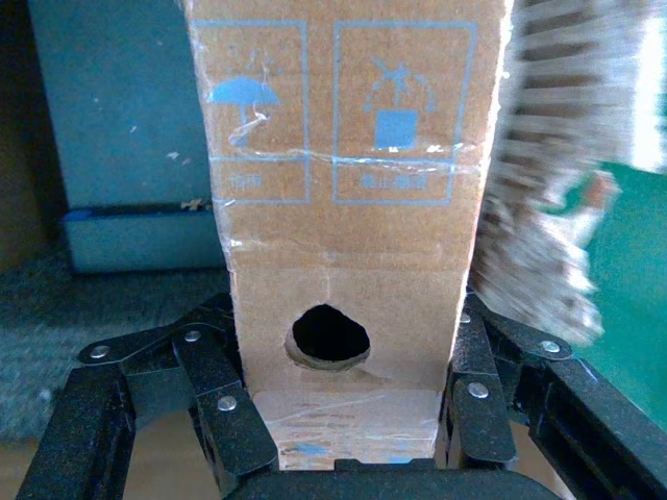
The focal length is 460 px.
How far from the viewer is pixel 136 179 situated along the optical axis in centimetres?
32.3

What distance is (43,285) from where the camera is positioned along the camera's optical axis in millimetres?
299

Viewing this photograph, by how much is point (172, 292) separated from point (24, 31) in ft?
0.747

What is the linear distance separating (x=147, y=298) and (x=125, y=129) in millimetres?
119

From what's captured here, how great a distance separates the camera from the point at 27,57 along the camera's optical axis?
33.7cm

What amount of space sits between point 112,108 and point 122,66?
29 mm

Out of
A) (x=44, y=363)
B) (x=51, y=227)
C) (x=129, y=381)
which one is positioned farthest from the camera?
(x=51, y=227)

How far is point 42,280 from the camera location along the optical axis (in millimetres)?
305

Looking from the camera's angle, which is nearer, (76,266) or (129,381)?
(129,381)

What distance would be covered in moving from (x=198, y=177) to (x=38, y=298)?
129 millimetres

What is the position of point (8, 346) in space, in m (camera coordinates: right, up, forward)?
(-0.180, -0.053, 0.248)

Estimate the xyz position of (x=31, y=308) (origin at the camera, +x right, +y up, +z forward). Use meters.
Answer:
(-0.182, -0.035, 0.270)

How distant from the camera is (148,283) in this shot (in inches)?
12.05

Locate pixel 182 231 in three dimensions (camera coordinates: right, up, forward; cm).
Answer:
(-10.5, 1.3, 31.7)

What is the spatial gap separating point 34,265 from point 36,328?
0.326 feet

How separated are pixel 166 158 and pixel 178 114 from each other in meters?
0.033

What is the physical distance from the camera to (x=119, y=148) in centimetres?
31.5

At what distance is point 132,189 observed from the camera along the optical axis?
12.80 inches

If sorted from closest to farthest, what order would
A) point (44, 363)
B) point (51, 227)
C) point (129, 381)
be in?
point (129, 381)
point (44, 363)
point (51, 227)

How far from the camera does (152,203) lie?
330mm

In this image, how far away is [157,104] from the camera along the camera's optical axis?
309mm

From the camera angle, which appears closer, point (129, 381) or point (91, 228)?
point (129, 381)
